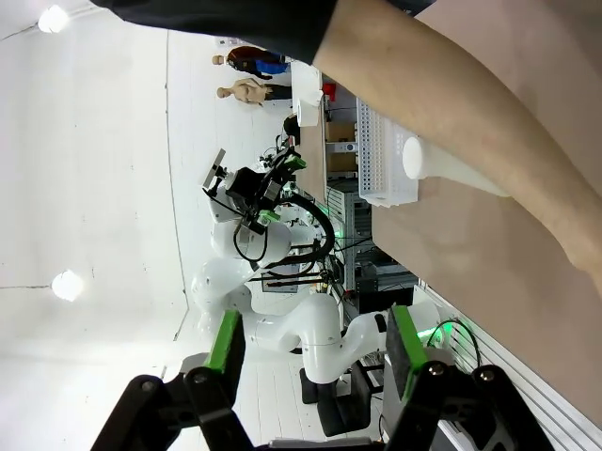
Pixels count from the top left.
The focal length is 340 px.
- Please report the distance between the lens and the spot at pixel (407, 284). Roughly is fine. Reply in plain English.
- Looks like 2.2 m.
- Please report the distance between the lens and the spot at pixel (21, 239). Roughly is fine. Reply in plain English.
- Looks like 3.9 m.
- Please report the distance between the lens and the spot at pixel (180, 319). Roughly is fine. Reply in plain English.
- Looks like 4.5 m.
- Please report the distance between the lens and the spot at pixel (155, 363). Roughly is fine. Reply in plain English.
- Looks like 3.5 m.
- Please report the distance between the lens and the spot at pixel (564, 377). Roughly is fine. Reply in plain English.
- Looks like 0.3 m.
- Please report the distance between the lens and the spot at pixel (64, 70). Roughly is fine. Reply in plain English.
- Looks like 3.6 m.
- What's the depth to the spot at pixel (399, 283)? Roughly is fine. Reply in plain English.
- Maybe 2.1 m.
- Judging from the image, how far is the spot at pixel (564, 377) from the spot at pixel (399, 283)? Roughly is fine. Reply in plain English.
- I'd say 1.8 m.
